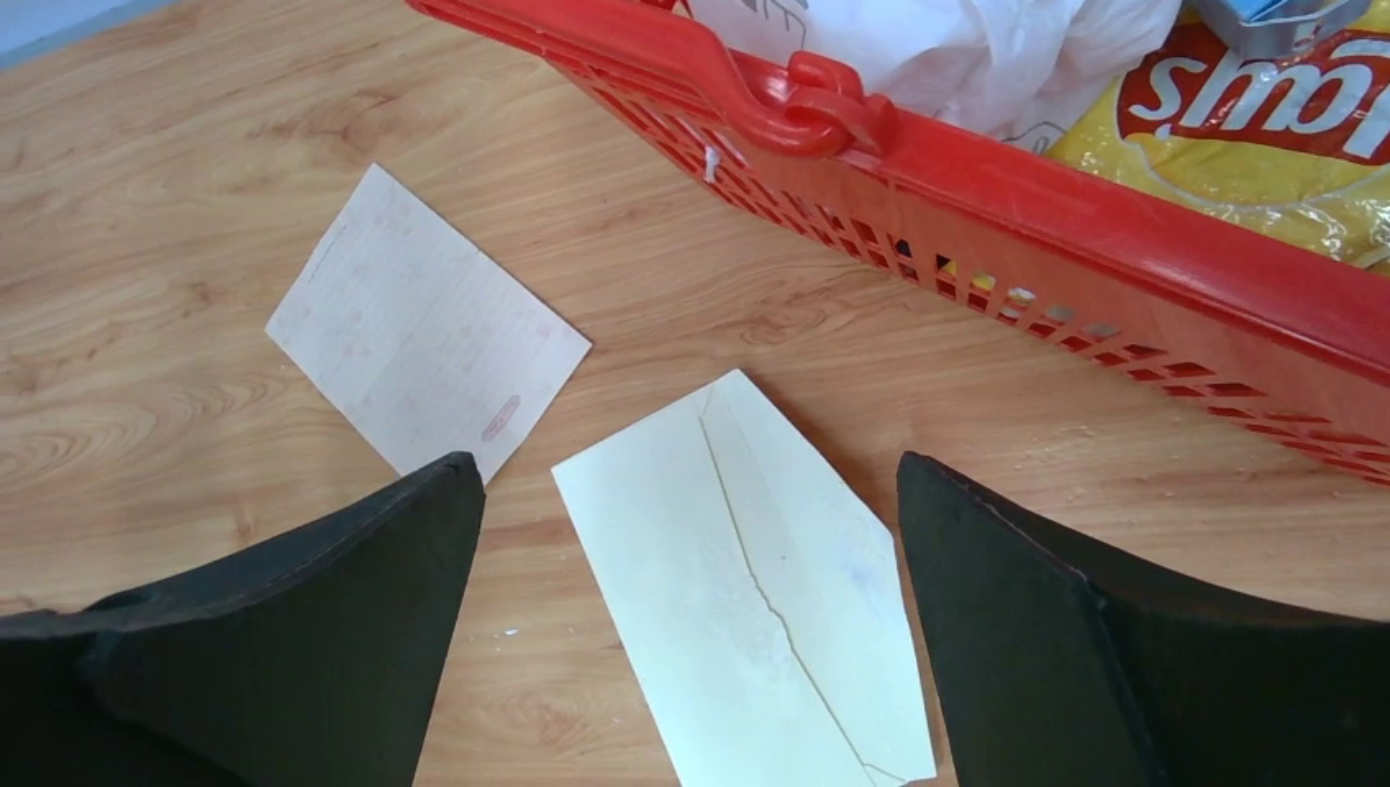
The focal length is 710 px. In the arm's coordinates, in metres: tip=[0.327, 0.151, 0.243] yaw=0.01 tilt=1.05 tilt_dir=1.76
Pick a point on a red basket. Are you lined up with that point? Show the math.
Red basket: at (1017, 181)
Spot straight below the gripper: (810, 483)
Error right in the picture ≈ 0.072 m
Error up in the picture ≈ 0.051 m
Picture right, in the arm's axes = (cos(yaw), sin(yaw)) = (cos(0.01), sin(0.01)) = (1.000, 0.010)
Picture up, in the arm's axes = (-sin(yaw), cos(yaw)) = (-0.010, 1.000)
Move = error right × picture right + error up × picture up = 0.072 × (1.000, 0.010) + 0.051 × (-0.010, 1.000) = (0.071, 0.052) m
Goal = tip + move = (0.327, 0.151) + (0.071, 0.052) = (0.398, 0.203) m
Length of the move = √(0.071² + 0.052²) = 0.088 m
Lined up (within 0.02 m)? 0.088 ≥ 0.02, so no
